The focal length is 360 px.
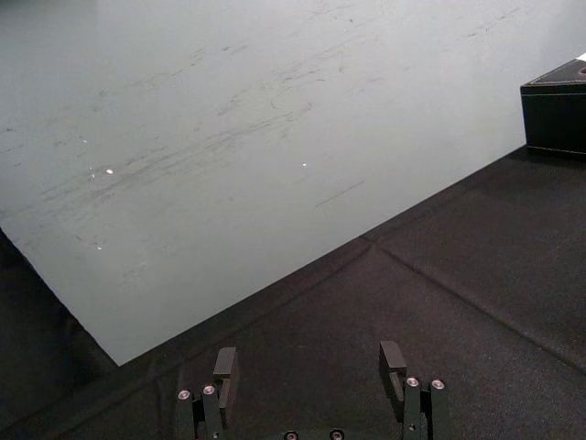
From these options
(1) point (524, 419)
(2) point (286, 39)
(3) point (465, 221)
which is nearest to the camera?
(1) point (524, 419)

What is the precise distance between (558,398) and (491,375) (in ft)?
0.171

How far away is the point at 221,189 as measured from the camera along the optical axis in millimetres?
650

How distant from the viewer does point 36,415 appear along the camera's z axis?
1.721 feet

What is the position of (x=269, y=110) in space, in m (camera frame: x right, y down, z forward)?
(-0.046, -0.191, 0.633)

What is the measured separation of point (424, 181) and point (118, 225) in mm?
603

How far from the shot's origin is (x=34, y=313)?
596mm

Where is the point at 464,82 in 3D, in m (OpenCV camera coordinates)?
(0.339, -0.276, 0.726)

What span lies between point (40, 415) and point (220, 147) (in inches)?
19.11

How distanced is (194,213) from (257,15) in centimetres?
35.0

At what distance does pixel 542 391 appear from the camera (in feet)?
0.812

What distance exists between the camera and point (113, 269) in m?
0.648

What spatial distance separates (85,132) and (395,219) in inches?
21.01

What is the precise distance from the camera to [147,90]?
594 millimetres

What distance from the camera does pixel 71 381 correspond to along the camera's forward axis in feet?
1.976

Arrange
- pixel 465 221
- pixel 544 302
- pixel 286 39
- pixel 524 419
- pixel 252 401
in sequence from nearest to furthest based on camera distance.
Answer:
pixel 524 419 → pixel 544 302 → pixel 252 401 → pixel 465 221 → pixel 286 39

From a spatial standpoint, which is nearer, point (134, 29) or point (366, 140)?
point (134, 29)

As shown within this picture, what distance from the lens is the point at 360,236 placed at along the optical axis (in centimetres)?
67.1

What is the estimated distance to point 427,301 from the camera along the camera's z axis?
1.326 feet

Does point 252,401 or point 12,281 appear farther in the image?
point 12,281

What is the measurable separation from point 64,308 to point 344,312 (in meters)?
0.506

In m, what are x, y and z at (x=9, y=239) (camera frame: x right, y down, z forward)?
(-0.486, 0.033, 0.610)

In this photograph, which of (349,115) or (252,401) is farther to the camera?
(349,115)
